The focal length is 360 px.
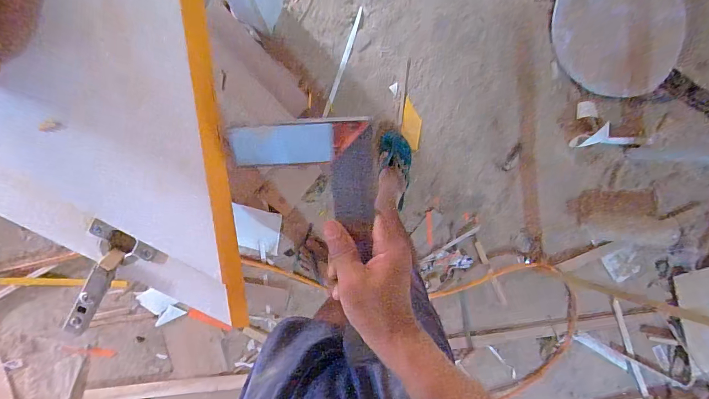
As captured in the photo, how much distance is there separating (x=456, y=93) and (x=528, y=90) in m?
0.271

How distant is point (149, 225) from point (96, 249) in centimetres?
5.7

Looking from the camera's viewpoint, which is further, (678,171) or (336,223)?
(678,171)

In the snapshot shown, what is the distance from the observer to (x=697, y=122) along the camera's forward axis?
4.037 ft

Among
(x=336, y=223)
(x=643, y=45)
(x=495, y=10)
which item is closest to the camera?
(x=336, y=223)

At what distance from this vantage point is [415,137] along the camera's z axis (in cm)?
114.3

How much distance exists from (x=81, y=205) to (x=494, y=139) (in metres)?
1.139

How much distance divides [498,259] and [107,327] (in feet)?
4.421

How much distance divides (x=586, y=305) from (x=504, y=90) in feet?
2.708

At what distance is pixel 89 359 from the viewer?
1214 millimetres

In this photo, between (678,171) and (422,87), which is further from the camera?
(678,171)

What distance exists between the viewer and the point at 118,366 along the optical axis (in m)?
1.226

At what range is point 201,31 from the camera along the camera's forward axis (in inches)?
11.91

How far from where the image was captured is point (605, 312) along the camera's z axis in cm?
125.2

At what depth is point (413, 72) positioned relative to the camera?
1.117m

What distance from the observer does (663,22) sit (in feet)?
3.774

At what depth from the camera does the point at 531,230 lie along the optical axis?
3.963ft

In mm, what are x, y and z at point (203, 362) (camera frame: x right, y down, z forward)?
(-531, 571, 1255)

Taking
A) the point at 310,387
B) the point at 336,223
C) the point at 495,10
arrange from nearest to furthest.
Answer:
1. the point at 336,223
2. the point at 310,387
3. the point at 495,10

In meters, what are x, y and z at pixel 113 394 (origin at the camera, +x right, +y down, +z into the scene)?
(-0.834, 0.676, 1.237)

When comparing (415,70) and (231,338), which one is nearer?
(415,70)

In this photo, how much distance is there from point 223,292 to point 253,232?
87.2 cm

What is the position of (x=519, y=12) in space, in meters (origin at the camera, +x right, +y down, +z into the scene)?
(0.509, -0.577, 1.107)
